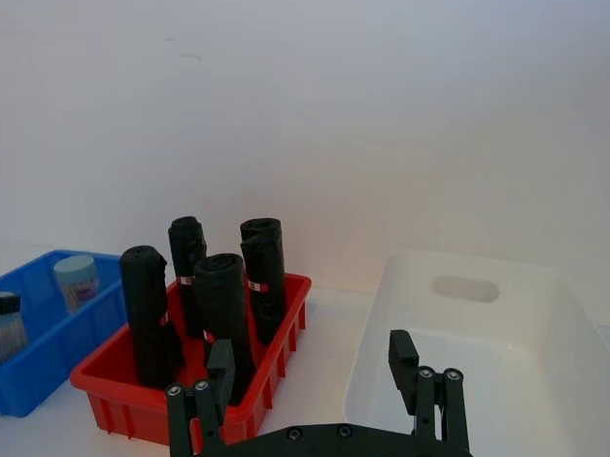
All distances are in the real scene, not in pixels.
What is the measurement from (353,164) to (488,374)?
0.310 m

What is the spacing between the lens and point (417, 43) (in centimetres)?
46.1

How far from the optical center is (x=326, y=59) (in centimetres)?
49.6

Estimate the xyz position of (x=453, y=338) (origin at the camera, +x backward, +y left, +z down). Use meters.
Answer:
(-0.492, -0.191, 0.142)

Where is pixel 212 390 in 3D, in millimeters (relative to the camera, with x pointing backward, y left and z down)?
(-144, 35, 62)

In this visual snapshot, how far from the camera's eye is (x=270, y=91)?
532mm

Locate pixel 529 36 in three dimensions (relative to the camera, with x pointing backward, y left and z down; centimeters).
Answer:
(-42.8, -25.3, -21.7)

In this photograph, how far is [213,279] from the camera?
339 mm

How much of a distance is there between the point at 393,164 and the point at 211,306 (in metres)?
0.313

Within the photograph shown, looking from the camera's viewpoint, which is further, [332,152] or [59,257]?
[59,257]

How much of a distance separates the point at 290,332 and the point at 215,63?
0.384 meters

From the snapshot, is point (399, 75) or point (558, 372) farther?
point (399, 75)

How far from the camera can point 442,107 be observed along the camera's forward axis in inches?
18.87

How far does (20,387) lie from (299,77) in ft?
1.563

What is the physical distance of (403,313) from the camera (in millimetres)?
506

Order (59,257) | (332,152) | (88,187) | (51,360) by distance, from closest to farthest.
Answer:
(51,360), (332,152), (59,257), (88,187)

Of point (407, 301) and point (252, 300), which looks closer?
point (252, 300)

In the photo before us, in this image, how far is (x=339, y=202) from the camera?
565 mm

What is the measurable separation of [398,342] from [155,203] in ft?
1.913

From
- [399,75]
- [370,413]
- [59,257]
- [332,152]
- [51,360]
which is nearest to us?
[370,413]

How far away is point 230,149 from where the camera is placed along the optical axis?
580mm

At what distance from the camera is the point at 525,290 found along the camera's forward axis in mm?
448

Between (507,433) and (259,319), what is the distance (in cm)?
28.3
